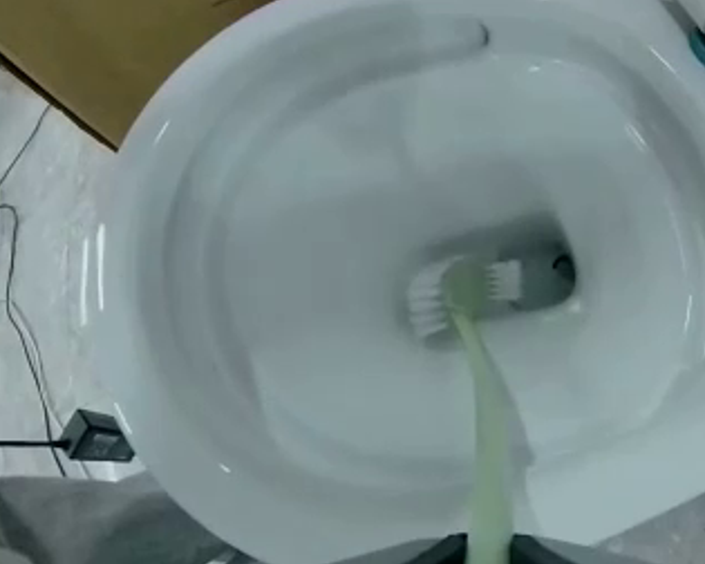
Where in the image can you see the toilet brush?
(484, 459)

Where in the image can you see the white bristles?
(428, 298)

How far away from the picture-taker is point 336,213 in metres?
0.261

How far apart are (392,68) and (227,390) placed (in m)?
0.240

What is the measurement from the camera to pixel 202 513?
0.136 m

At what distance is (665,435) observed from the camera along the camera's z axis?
0.095 m

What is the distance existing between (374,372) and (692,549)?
0.702m

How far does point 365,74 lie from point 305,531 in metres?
0.281

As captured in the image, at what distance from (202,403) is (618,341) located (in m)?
0.266

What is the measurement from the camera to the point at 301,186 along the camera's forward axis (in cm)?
25.9

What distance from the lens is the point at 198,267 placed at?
224mm

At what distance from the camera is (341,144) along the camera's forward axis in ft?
0.861

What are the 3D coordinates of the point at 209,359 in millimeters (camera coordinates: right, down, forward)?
(-83, 40, 200)

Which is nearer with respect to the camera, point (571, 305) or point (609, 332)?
point (609, 332)

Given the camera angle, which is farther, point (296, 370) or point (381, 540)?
point (296, 370)

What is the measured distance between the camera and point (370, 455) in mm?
183

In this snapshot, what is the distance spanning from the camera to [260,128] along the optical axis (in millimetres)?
244

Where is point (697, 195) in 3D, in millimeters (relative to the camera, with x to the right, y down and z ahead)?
(211, -75, 150)

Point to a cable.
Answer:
(10,287)

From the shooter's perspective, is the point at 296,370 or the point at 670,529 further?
the point at 670,529
